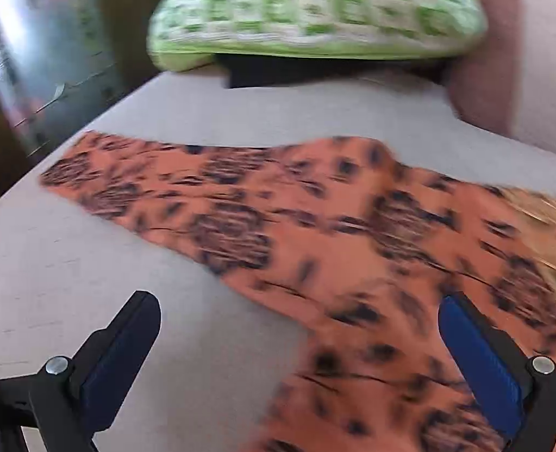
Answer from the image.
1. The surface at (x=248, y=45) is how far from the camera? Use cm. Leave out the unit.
38.0
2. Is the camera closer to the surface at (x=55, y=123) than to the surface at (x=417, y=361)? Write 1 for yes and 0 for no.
0
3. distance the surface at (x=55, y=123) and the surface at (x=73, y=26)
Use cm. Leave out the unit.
25.1
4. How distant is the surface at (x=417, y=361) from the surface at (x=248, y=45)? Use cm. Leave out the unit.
39.4
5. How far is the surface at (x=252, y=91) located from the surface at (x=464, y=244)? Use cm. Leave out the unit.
34.9
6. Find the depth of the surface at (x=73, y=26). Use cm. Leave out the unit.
59.6
